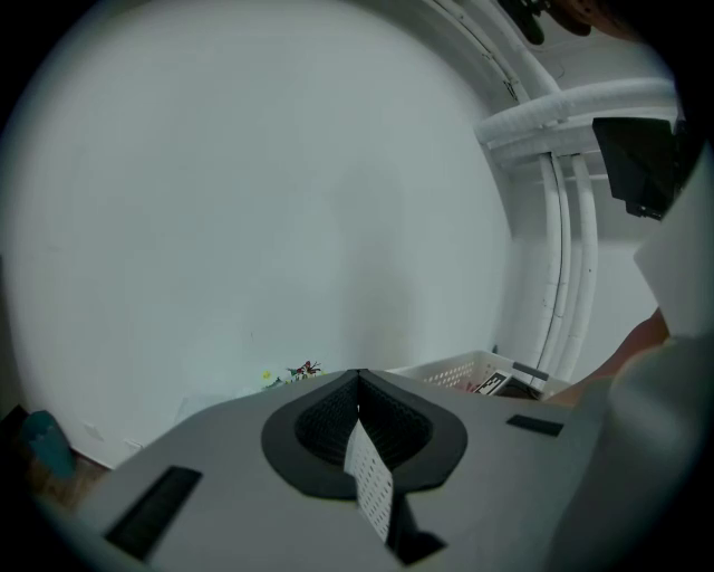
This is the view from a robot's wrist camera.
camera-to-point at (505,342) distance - 96.2 cm
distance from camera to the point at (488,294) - 70.1 cm
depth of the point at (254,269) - 27.5 cm
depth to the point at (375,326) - 41.0 cm
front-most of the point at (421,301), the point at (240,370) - The point at (240,370)
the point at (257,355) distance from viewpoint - 29.0 cm
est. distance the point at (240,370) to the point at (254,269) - 20.3 cm
